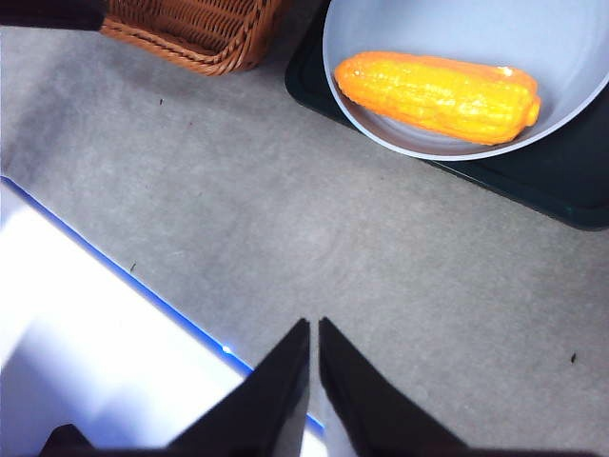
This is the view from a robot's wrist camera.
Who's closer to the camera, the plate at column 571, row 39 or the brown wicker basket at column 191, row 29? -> plate
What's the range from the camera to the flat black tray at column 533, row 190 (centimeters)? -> 27.7
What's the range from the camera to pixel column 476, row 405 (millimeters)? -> 272
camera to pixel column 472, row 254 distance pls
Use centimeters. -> 28.8
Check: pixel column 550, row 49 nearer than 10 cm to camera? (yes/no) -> No.
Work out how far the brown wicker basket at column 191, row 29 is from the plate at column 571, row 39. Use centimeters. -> 31.0
